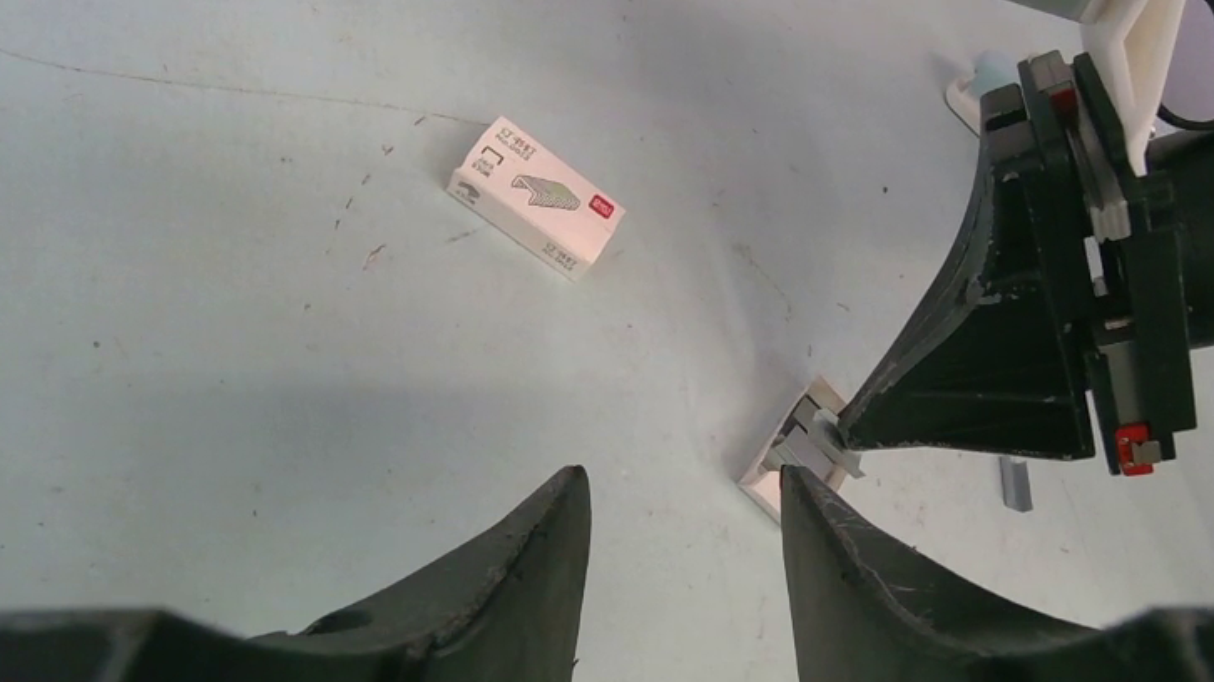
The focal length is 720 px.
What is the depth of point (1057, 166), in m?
0.16
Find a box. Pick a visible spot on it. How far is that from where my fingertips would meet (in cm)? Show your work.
Where the fingertips would meet: pixel (683, 484), depth ≈ 14.9 cm
Box: pixel (512, 179), depth ≈ 24.2 cm
Forward = object depth − fingertip depth = 24.2 − 14.9 = 9.3 cm
Right of the fingertips ≈ -5.9 cm
Down from the fingertips ≈ -9.1 cm
Distance = √(forward² + right² + down²) = √(9.3² + (-5.9)² + (-9.1)²) = 14.3 cm
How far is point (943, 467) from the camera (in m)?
0.33
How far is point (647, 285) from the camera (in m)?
0.28
